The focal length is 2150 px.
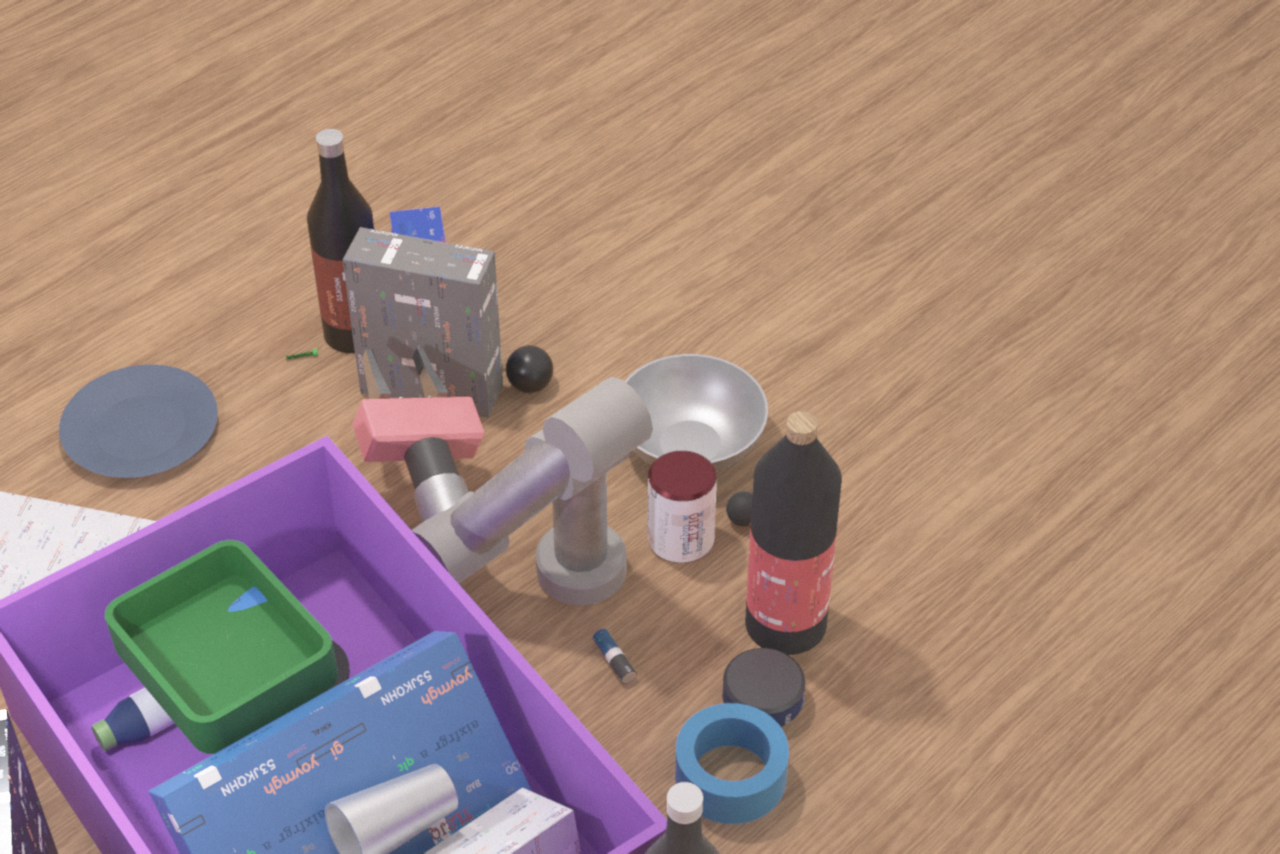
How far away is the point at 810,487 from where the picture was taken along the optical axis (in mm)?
2105

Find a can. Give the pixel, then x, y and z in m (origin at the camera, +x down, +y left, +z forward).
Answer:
(681,506), at (0.085, -0.044, 2.294)

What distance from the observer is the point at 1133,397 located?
2.54 m

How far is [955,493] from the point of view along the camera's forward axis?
243.8 centimetres

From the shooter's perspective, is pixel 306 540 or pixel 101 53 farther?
pixel 101 53

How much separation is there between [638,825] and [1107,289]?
3.467 feet

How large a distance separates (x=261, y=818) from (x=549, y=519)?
563 mm

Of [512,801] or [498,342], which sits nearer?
[512,801]

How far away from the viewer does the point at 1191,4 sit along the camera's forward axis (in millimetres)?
3090

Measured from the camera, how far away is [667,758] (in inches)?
86.14

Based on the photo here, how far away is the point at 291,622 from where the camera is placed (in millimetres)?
2133

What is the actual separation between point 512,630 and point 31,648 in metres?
0.49

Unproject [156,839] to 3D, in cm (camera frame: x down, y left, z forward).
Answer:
(40.6, 47.6, 211.7)

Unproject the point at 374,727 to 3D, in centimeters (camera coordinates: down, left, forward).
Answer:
(28.3, 25.0, 202.4)

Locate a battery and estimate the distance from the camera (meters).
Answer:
(614,656), 2.256 meters

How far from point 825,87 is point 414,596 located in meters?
1.09

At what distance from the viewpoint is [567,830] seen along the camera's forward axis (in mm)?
2036

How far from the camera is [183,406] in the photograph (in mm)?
2523
